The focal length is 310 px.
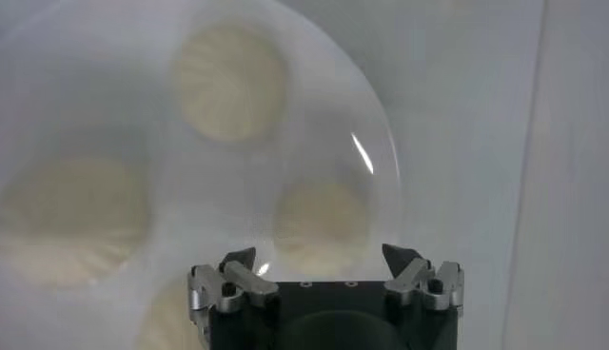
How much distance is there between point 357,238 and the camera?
0.924 ft

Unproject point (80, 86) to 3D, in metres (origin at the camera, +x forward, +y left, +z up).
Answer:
(0.201, 0.147, 0.061)

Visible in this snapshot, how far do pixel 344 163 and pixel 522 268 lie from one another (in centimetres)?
27.6

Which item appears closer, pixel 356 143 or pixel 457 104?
pixel 356 143

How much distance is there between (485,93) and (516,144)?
7.5 cm

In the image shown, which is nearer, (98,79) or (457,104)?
(98,79)

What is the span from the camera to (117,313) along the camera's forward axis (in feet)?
0.727

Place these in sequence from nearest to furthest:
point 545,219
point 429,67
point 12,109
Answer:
point 12,109 < point 429,67 < point 545,219

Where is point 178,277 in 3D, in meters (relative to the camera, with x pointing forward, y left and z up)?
(0.236, 0.097, -0.073)

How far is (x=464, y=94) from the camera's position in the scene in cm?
33.1

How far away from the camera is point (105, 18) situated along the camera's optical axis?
19.4cm

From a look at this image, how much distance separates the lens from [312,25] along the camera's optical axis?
0.771 ft

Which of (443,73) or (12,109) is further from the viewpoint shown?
(443,73)

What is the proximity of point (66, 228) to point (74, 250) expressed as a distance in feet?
0.052

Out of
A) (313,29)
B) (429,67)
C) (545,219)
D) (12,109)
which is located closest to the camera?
(12,109)

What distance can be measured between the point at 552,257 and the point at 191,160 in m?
0.407

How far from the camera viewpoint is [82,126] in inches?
8.12

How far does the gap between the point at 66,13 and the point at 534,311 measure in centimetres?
52.1

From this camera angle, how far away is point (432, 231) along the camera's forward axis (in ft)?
1.073

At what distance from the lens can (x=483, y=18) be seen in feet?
1.092

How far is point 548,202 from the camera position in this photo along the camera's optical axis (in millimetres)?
361

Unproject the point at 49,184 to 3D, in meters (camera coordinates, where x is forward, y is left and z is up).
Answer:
(0.203, 0.168, -0.003)

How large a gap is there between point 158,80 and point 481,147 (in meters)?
0.325
